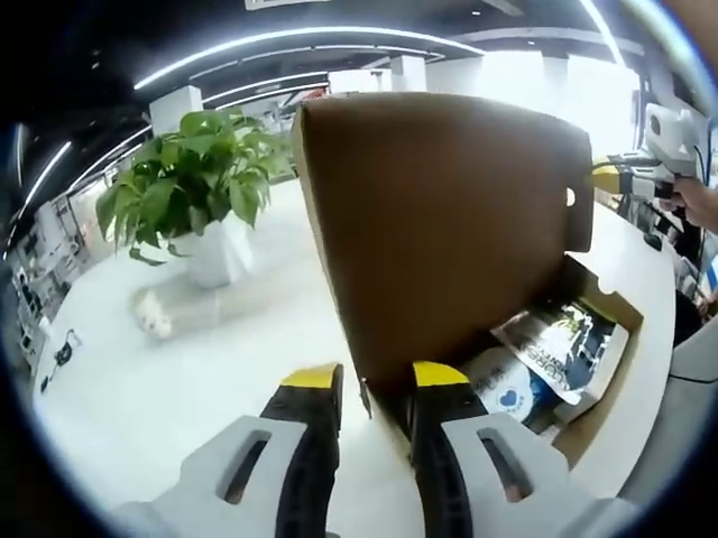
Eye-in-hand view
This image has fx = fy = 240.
Compared with pixel x=258, y=90, is pixel x=187, y=263 closer to the camera?
(A) Yes
(B) No
=> A
how far away is pixel x=277, y=423 from the camera in this shot
(A) 6.1 centimeters
(B) 3.8 centimeters
(C) 10.0 centimeters
(D) 16.2 centimeters
=> A
Do you think pixel x=375, y=66 or pixel x=348, y=387 is closer to the camera?
(A) pixel x=348, y=387
(B) pixel x=375, y=66
=> A
How far does pixel x=518, y=352 lie from the point of view of this shot?
(A) 10.7 centimeters
(B) 27.1 centimeters
(C) 17.0 centimeters
=> C
Can you tell how far pixel x=375, y=424 is from the camera?
(A) 74.9 centimeters
(B) 19.5 centimeters
(C) 38.2 centimeters
(D) 9.9 centimeters
=> B
What distance is there between pixel x=518, y=352 and pixel x=375, y=424?
(A) 26.9 centimeters
(B) 15.2 centimeters
=> B
